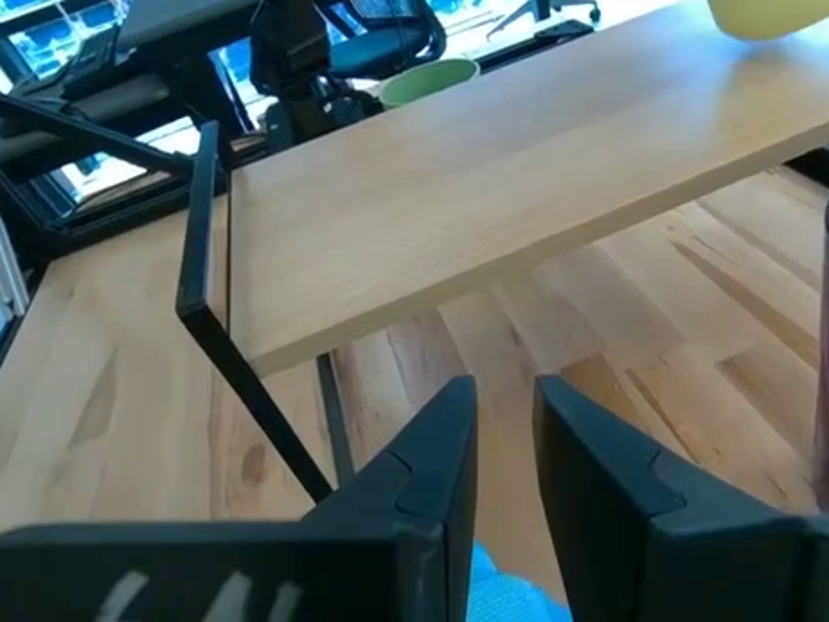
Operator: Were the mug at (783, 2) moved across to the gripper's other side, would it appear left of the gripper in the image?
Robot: Yes
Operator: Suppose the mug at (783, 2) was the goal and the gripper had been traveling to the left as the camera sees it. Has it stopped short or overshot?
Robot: Overshot
